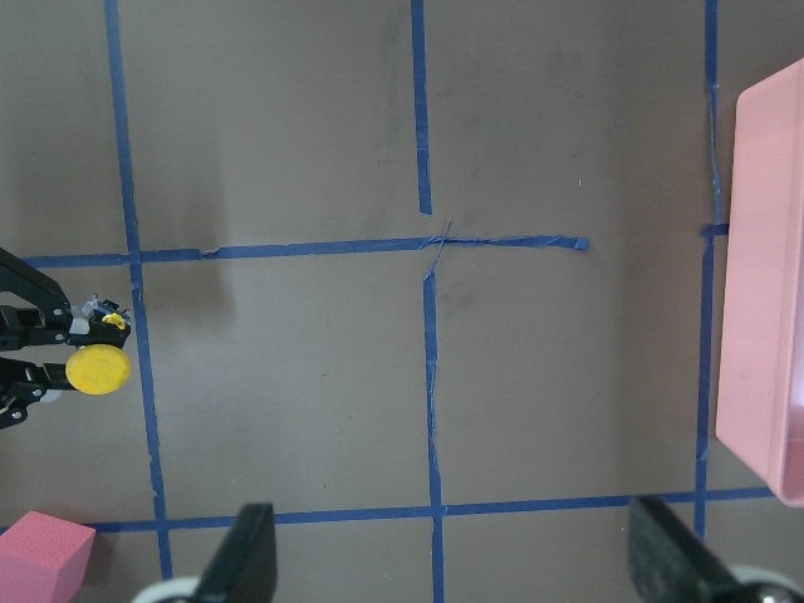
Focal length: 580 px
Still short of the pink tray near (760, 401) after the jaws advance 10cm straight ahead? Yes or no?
Yes
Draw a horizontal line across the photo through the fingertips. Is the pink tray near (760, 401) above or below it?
The pink tray near (760, 401) appears above the fingertips in the photo.
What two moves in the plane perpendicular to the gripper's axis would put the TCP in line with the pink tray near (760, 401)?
Move the gripper 25.4cm right and 4.5cm down.
